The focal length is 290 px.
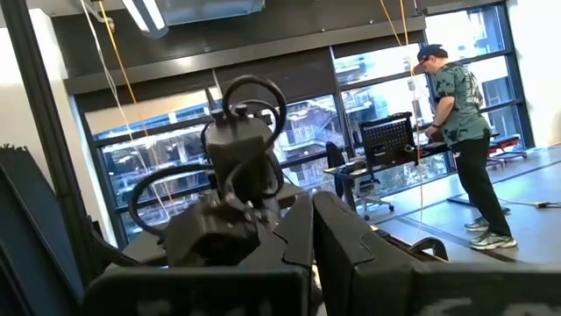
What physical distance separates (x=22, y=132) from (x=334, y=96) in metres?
3.397

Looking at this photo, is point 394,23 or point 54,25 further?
point 394,23

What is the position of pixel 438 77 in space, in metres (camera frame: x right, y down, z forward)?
(1.329, -0.696, 2.462)

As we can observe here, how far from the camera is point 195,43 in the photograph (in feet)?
11.175

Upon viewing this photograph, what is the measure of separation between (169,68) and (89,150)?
1322 mm

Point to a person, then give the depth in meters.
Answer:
(460, 132), 2.375 meters

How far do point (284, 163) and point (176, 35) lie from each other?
2.025 meters

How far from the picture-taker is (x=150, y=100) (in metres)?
3.424

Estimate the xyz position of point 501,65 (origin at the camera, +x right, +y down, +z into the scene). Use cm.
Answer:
(337.2, -144.1, 440.3)

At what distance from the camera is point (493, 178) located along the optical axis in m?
3.631

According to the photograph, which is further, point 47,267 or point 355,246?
point 47,267

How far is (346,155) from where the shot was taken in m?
3.809

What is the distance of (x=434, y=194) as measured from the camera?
11.989 ft

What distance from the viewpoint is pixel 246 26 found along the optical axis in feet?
11.530

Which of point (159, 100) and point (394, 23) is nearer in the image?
point (159, 100)

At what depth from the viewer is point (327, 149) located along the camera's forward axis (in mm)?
3608

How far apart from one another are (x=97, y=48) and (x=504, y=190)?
16.071 feet

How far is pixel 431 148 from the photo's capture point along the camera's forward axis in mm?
2630
